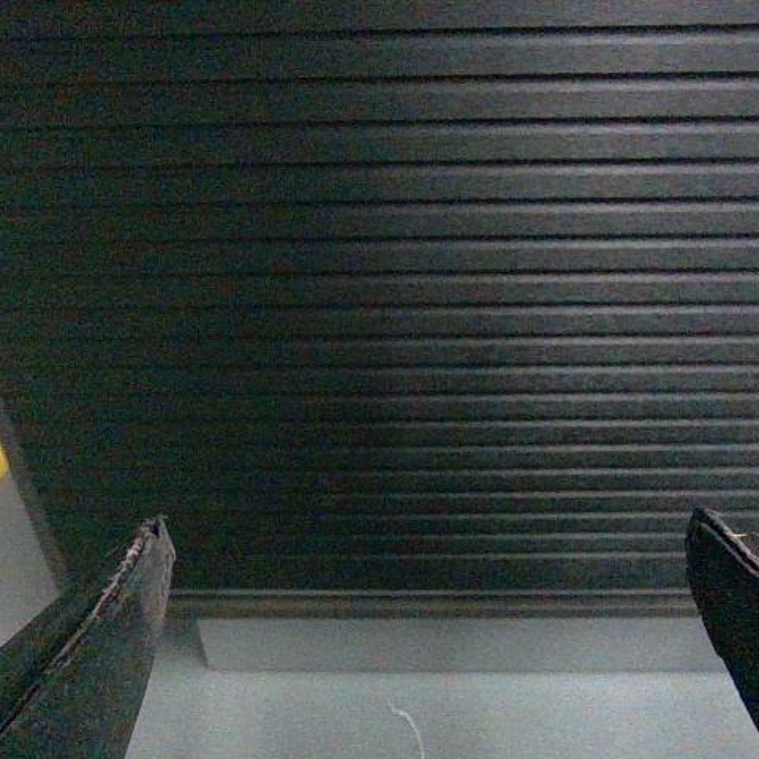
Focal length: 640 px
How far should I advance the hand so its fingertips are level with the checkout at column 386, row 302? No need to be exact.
31 centimetres
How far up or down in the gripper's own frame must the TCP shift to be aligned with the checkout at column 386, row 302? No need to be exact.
down: 9 centimetres
